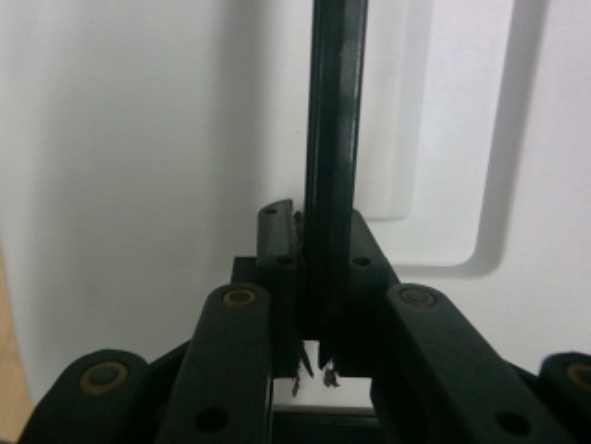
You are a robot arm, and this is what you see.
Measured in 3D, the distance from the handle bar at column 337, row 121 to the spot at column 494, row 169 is 106 mm.
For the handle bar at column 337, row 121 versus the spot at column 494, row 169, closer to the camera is the handle bar at column 337, row 121.
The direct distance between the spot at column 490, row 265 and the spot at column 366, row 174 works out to 66 mm.
